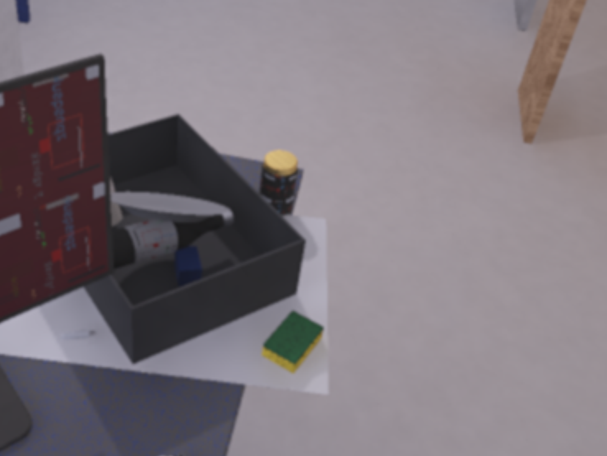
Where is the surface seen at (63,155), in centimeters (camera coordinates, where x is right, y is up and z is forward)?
(-28.2, 8.5, 86.9)

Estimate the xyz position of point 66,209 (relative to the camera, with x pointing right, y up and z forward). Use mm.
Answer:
(-294, 22, 922)

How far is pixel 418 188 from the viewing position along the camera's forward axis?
2.70 metres

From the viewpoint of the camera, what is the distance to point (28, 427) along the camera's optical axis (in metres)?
1.00

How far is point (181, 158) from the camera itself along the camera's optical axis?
145.7 cm

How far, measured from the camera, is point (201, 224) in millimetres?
1246

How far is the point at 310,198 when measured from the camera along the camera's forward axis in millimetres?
2584

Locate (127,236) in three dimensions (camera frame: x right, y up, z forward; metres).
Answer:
(-0.273, -0.013, 1.165)

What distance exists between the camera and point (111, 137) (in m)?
1.34

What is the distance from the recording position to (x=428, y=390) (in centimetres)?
204.9

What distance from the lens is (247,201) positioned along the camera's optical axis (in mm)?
1296

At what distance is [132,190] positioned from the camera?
141.0 centimetres
